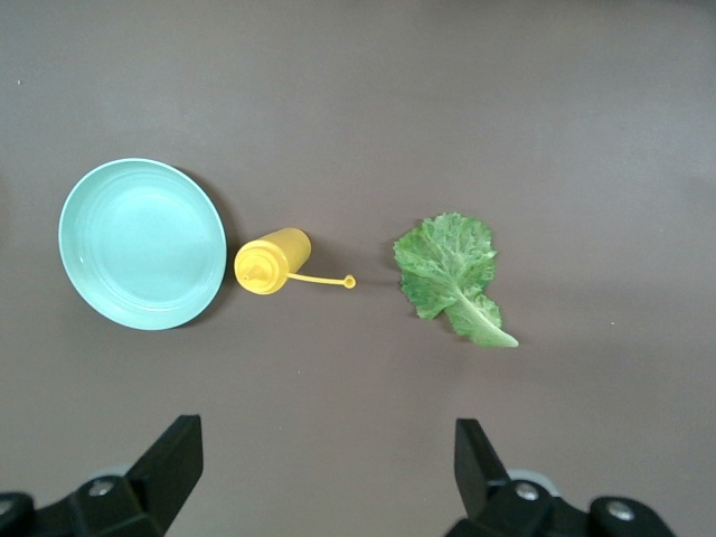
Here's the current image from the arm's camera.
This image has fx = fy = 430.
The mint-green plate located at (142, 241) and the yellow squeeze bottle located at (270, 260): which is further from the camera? The mint-green plate
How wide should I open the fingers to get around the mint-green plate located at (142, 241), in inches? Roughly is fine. 8 inches
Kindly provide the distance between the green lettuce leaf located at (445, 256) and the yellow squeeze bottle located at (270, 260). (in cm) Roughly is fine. 21 centimetres
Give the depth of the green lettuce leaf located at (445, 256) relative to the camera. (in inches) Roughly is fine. 19 inches
